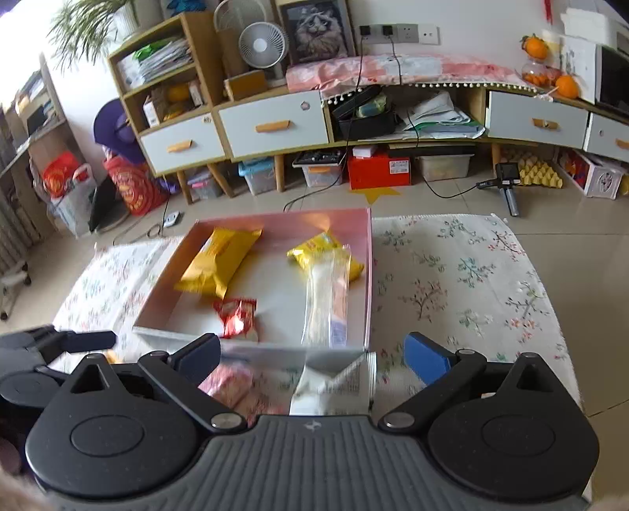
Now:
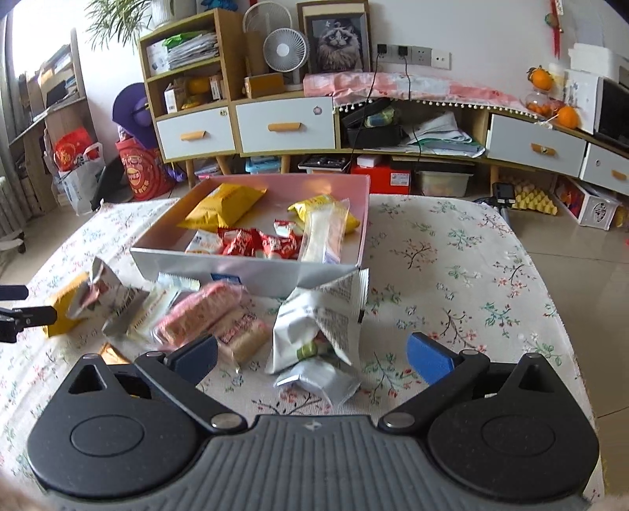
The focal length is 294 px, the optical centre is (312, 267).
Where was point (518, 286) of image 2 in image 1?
[530, 327]
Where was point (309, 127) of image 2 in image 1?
[298, 124]
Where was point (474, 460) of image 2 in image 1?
on the gripper
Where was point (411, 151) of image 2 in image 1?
[408, 137]
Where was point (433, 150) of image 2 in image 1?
[431, 134]
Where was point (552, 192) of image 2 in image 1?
[555, 161]
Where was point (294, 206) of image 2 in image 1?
[292, 253]
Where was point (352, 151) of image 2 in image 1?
[346, 143]
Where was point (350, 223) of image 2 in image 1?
[353, 271]
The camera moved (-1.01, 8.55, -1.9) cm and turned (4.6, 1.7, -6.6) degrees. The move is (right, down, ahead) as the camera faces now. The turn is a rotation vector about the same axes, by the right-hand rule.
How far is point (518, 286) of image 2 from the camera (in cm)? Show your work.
Same point in image 1: (530, 327)
Lens distortion: too large to triangulate
Depth by eye: about 25.6 cm
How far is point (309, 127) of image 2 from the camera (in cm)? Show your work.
Same point in image 1: (298, 124)
Lens distortion: too large to triangulate
Depth by eye: about 96.0 cm
